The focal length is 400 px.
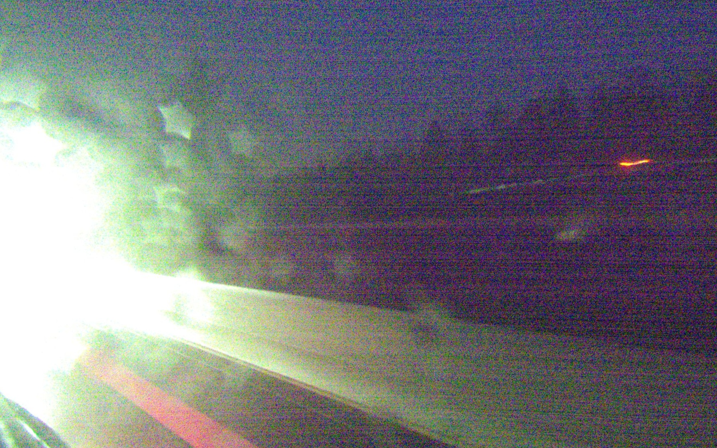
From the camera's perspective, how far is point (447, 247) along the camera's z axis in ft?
14.2

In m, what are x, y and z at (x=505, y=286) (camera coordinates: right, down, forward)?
(1.23, 0.51, 3.36)

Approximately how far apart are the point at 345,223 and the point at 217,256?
2568mm

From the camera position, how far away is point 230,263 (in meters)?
6.35

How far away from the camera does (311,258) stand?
17.4 feet

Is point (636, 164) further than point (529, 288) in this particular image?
Yes

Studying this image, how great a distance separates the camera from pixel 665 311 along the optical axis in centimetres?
249

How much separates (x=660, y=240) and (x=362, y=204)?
347 cm

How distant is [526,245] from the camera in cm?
383

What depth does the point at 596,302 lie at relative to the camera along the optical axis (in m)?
2.70

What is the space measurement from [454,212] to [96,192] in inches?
160

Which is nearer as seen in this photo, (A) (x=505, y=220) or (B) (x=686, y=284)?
(B) (x=686, y=284)

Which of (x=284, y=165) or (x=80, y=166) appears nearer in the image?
(x=284, y=165)

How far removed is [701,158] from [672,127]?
3.32 meters

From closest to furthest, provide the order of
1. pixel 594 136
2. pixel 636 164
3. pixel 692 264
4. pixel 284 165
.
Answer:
pixel 284 165, pixel 692 264, pixel 636 164, pixel 594 136

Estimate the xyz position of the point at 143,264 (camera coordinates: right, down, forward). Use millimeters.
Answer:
(-4745, 863, 8954)

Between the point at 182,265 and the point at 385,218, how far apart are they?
3.89 metres

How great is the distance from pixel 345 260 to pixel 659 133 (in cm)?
3649

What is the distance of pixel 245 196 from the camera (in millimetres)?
67177

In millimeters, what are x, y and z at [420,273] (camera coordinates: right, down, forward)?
(623, 489, 4062)

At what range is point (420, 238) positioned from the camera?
480cm

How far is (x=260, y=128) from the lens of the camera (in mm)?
2249

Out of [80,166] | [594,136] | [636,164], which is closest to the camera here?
[80,166]
